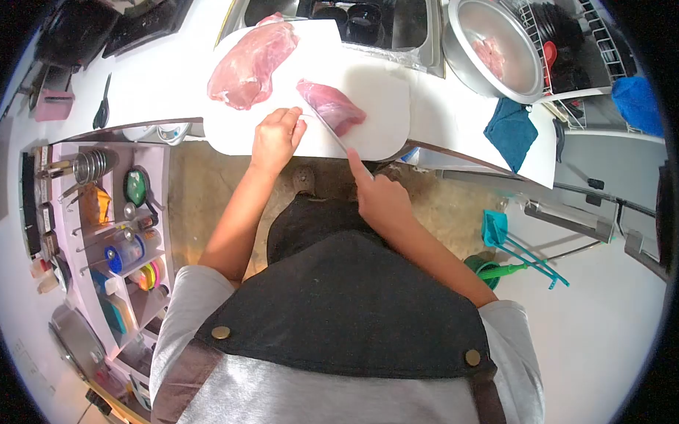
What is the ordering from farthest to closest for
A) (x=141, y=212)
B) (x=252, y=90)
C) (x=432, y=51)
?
(x=141, y=212), (x=432, y=51), (x=252, y=90)

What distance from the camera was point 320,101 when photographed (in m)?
0.321

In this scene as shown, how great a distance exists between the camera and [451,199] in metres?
1.347

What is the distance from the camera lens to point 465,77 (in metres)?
0.327

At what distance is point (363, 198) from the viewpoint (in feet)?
1.079

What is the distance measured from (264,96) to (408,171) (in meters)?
1.089

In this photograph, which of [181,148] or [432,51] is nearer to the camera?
[432,51]

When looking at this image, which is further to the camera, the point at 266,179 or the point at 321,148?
the point at 321,148

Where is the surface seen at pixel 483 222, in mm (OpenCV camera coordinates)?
(989, 65, 1325)

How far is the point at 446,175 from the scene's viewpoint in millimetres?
1262

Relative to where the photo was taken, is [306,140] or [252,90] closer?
[252,90]

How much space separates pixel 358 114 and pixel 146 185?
1400 millimetres

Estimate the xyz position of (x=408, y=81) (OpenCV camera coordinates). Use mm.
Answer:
(128, -238, 351)

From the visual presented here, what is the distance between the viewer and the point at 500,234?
4.190 ft

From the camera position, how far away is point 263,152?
1.025ft

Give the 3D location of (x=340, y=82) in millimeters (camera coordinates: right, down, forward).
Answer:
(4, -222, 342)

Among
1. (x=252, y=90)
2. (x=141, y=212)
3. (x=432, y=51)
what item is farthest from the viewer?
(x=141, y=212)

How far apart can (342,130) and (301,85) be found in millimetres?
100

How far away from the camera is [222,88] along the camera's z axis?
0.284 metres

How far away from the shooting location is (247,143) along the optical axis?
354 millimetres

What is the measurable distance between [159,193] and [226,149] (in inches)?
46.62

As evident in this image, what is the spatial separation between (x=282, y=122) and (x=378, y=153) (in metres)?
0.170

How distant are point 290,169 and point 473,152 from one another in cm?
94.1
